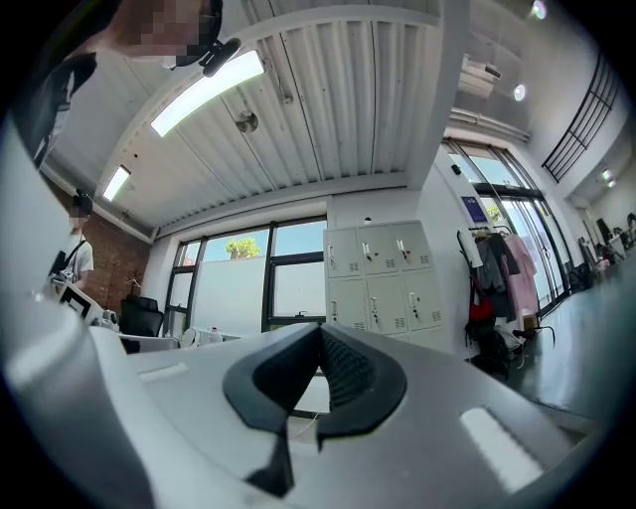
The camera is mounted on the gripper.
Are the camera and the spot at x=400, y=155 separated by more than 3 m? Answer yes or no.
no

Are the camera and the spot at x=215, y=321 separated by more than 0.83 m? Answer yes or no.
yes

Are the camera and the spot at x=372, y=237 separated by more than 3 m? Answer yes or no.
no

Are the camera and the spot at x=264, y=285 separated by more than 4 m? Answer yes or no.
no

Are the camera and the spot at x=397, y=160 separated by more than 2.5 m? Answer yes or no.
no

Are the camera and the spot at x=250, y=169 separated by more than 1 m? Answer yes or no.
yes

